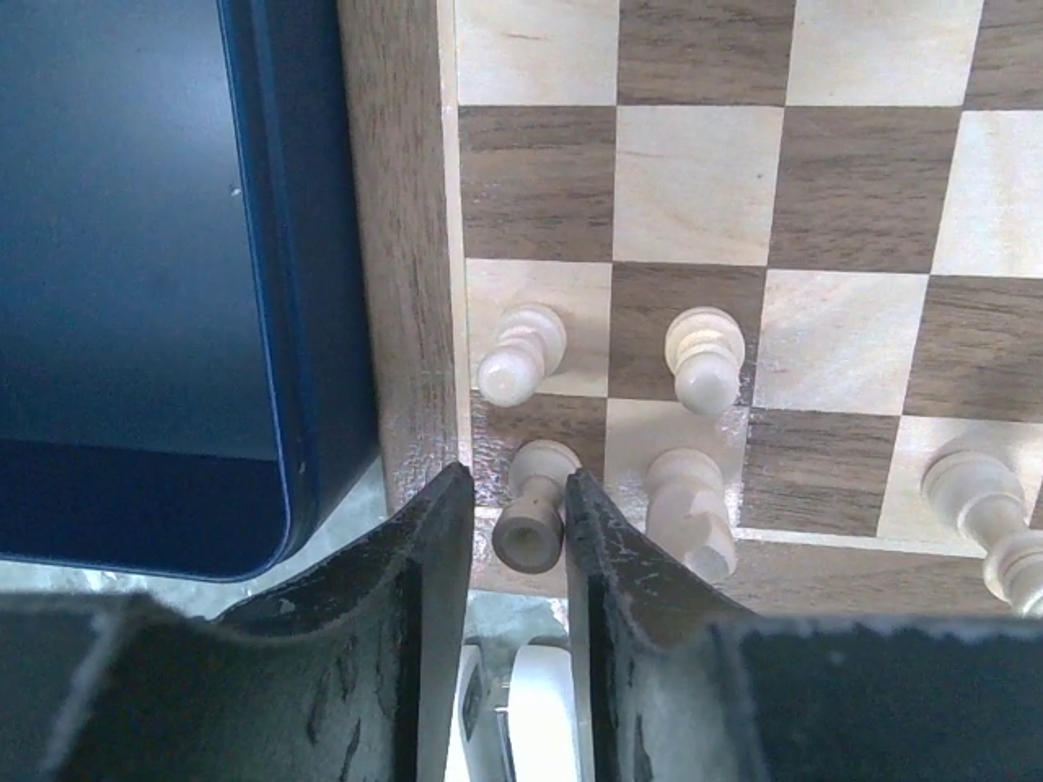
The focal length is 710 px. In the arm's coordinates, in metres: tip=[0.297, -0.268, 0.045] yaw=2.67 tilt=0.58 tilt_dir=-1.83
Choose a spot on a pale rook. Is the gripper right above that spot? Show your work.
Pale rook: pixel (532, 505)
Where the gripper would land: (518, 477)
Offset right in the picture ≈ 0.005 m
Offset up in the picture ≈ -0.003 m
Picture right, in the arm's axes = (cos(yaw), sin(yaw)) = (cos(2.67), sin(2.67)) = (-0.891, 0.454)
Picture up, in the arm's axes = (-sin(yaw), cos(yaw)) = (-0.454, -0.891)
Move = offset right × picture right + offset up × picture up = 0.005 × (-0.891, 0.454) + (-0.003) × (-0.454, -0.891) = (-0.003, 0.005) m
Goal = tip + move = (0.297, -0.268) + (-0.003, 0.005) = (0.294, -0.263) m
Distance to move = √((-0.003)² + 0.005²) = 0.006 m
Lined up (within 0.02 m)? 0.006 < 0.02, so yes
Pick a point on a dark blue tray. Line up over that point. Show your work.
Dark blue tray: pixel (70, 246)
Where the gripper would land: (518, 477)
Offset right in the picture ≈ -0.127 m
Offset up in the picture ≈ 0.041 m
Picture right, in the arm's axes = (cos(yaw), sin(yaw)) = (cos(2.67), sin(2.67)) = (-0.891, 0.454)
Picture up, in the arm's axes = (-sin(yaw), cos(yaw)) = (-0.454, -0.891)
Move = offset right × picture right + offset up × picture up = -0.127 × (-0.891, 0.454) + 0.041 × (-0.454, -0.891) = (0.095, -0.094) m
Goal = tip + move = (0.297, -0.268) + (0.095, -0.094) = (0.392, -0.362) m
Distance to move = √(0.095² + (-0.094)²) = 0.134 m
Lined up already (within 0.02 m)? 0.134 ≥ 0.02, so no
